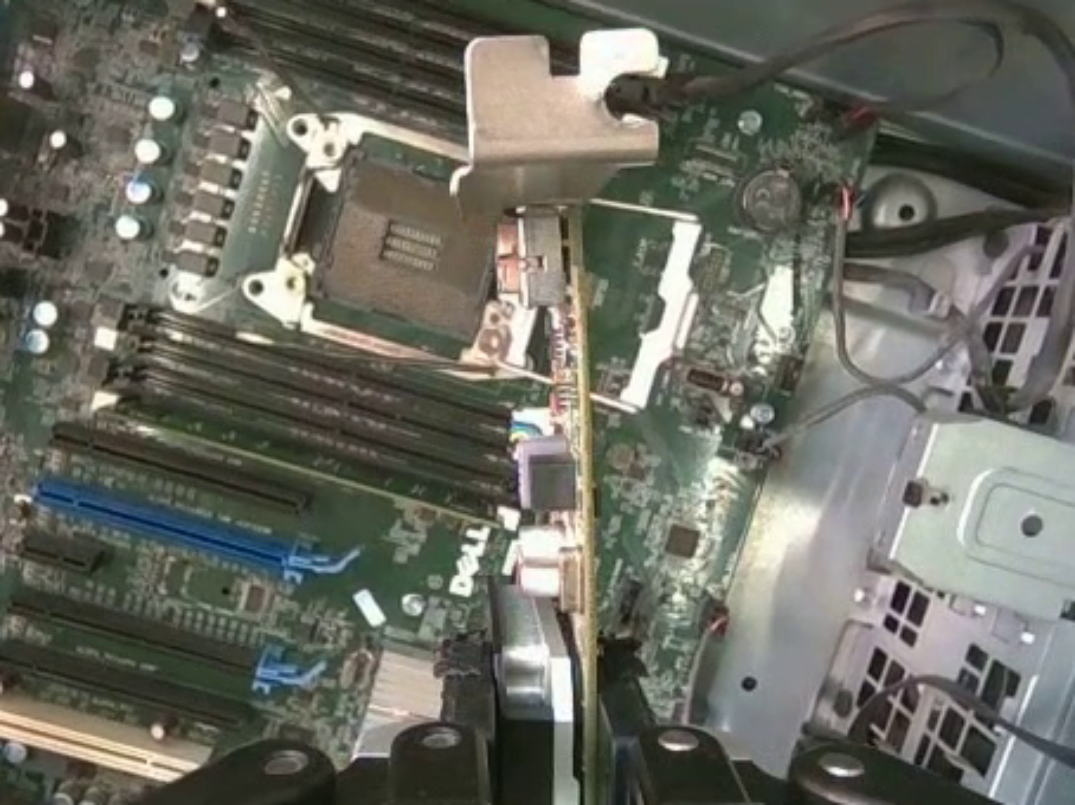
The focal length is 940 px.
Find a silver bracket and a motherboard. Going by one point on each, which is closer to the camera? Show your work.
Silver bracket: at (1012, 517), depth ≈ 25.4 cm
Motherboard: at (247, 455), depth ≈ 32.3 cm
Depths: 25.4 < 32.3
Closer to the camera: silver bracket
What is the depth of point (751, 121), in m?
0.319
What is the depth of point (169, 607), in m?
0.331
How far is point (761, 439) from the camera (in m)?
0.326
